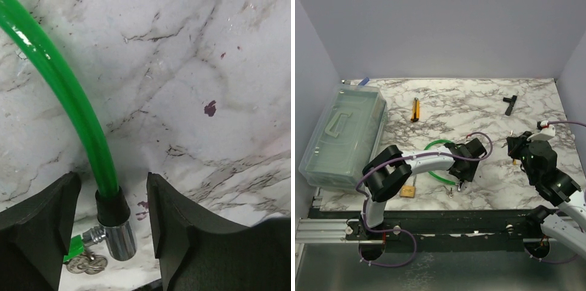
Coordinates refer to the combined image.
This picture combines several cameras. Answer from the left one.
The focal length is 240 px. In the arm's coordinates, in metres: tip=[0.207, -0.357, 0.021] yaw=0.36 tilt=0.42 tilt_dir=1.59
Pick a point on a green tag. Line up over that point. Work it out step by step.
Green tag: at (74, 247)
Where the gripper would land: (112, 178)
Offset right in the image ~ -0.027 m
Offset up in the image ~ -0.044 m
Image right, in the arm's axes = (cos(yaw), sin(yaw)) = (cos(0.36), sin(0.36)) = (0.936, 0.352)
Image up, in the arm's axes = (-sin(yaw), cos(yaw)) = (-0.352, 0.936)
Move = offset right * image right + offset up * image up = -0.027 * (0.936, 0.352) + (-0.044) * (-0.352, 0.936) = (-0.010, -0.051) m
Target = tip + move = (0.207, -0.357) + (-0.010, -0.051) = (0.197, -0.408) m
Distance to move = sqrt((-0.010)**2 + (-0.051)**2) = 0.052 m
Lined up to begin with (within 0.02 m)? 0.052 >= 0.02, so no
